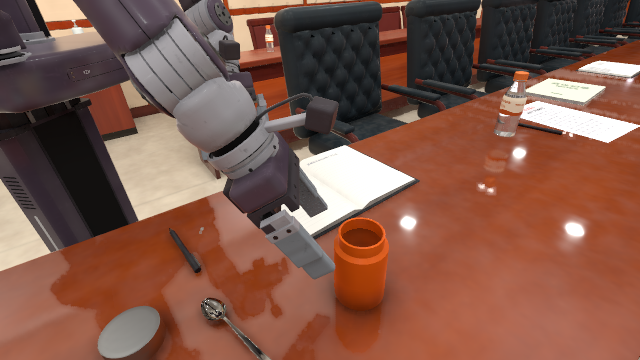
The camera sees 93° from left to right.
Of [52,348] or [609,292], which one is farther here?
[609,292]

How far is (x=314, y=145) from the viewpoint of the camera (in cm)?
155.7

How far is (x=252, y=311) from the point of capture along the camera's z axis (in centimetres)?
42.9

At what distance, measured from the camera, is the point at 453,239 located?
0.535 m

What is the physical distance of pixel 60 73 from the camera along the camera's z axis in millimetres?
530

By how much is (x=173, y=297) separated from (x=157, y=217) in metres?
0.222

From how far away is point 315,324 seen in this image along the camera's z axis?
0.409 m

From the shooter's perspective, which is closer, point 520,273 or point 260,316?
point 260,316

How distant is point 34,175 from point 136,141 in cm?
240.4

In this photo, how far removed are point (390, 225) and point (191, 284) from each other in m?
0.352

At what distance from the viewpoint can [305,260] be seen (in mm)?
310

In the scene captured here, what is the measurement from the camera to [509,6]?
2197mm

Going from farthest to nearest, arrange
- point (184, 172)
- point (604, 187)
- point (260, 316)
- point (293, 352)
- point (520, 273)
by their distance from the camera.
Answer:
1. point (184, 172)
2. point (604, 187)
3. point (520, 273)
4. point (260, 316)
5. point (293, 352)

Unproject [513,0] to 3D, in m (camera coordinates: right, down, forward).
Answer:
(1.368, -1.269, 2.173)

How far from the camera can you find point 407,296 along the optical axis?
1.444 ft

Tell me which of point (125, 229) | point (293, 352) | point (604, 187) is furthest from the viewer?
point (604, 187)

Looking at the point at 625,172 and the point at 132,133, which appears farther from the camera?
the point at 132,133

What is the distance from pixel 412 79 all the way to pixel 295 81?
2.732ft

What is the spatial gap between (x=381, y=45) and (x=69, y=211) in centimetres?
247.5

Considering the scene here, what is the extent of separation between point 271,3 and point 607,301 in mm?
4187

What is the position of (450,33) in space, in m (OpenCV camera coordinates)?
(0.797, -0.895, 1.878)

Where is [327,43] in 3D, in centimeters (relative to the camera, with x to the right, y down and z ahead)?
(3.6, -65.4, 147.3)

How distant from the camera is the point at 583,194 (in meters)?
0.632
